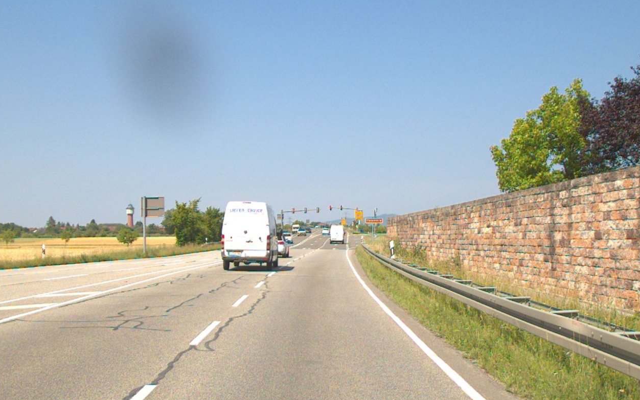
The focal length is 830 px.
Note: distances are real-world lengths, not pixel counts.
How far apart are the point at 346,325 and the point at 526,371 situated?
5.25 metres

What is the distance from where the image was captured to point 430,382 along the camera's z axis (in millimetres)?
8635

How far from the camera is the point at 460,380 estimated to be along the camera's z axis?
8.76 meters

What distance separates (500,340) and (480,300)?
1785 millimetres

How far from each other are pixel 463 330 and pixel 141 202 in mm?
68107

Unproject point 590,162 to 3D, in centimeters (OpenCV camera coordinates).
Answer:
(668, -88, 2051)

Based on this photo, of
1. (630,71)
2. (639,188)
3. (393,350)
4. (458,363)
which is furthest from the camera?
(630,71)

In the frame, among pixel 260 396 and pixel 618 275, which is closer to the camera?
pixel 260 396

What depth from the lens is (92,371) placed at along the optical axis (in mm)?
9018

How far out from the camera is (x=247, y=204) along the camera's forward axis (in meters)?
31.6

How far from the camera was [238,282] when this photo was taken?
25337mm

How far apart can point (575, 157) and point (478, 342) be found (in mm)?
11740

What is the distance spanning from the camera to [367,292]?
21784 millimetres

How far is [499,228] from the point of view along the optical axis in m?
21.3

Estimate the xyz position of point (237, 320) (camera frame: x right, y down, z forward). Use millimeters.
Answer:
(-1439, 2024, 14431)

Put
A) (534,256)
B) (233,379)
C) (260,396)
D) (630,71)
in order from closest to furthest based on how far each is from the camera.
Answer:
(260,396)
(233,379)
(534,256)
(630,71)

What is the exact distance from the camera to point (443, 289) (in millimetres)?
15828

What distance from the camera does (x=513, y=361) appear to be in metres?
9.77

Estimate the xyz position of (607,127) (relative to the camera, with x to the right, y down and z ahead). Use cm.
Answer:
(648, -154, 1877)

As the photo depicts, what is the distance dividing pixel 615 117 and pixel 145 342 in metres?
13.3

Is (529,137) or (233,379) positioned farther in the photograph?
(529,137)

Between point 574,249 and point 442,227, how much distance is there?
45.2 feet

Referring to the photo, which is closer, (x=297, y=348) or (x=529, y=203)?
(x=297, y=348)
